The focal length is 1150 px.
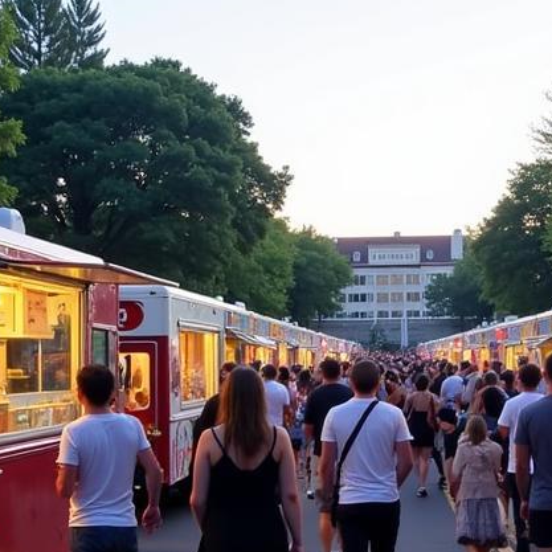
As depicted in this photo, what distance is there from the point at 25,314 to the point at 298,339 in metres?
28.0

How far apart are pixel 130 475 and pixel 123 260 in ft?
114

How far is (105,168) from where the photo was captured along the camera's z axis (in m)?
40.4

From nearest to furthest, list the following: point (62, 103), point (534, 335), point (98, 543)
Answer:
point (98, 543) → point (534, 335) → point (62, 103)

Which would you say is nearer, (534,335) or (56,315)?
(56,315)

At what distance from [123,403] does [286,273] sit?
175 feet

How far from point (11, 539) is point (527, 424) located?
3633 millimetres

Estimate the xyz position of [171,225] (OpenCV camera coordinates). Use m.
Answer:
(-3.52, -1.68, 39.79)

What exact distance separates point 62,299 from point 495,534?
433 centimetres

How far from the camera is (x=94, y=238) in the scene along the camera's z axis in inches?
1589

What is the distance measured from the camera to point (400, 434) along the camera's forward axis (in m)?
7.42

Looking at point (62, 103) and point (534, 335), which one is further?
point (62, 103)

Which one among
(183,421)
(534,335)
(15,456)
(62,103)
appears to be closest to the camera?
(15,456)

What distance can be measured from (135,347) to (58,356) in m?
5.09

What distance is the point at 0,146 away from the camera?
22.5m

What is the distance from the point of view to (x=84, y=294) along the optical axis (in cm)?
1118

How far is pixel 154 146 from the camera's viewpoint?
1626 inches

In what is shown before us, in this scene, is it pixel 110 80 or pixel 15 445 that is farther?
pixel 110 80

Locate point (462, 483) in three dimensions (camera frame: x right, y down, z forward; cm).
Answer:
(154, 171, 932)

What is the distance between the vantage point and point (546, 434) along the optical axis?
717 cm

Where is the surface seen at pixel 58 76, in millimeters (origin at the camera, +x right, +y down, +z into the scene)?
(-7777, -7167, 42945)

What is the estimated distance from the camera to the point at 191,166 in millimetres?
40282

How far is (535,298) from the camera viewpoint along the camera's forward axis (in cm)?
5098
